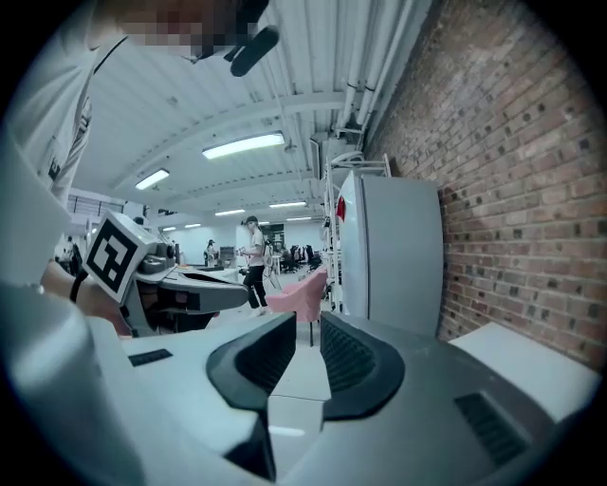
Operator: Camera-to-spot at pixel (x=200, y=137) range (m)? Answer in JSON.
Robot: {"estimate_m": 1.43}
Operator: Tell me the distance from the camera to the spot at pixel (x=370, y=315). In m, please. Answer in JSON.
Robot: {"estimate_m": 0.66}
Operator: Estimate depth: the spot at pixel (x=317, y=216). In m, please. Answer in JSON.
Robot: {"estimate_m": 4.02}
Operator: Compare the spot at pixel (x=378, y=300) with the spot at pixel (x=322, y=159): which one is closer to the camera? Answer in JSON.
Robot: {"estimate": "spot at pixel (x=378, y=300)"}
Operator: Need the camera-distance difference: the spot at pixel (x=322, y=150) minus the spot at pixel (x=379, y=149). In m, please. Answer in JSON.
Robot: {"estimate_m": 0.59}
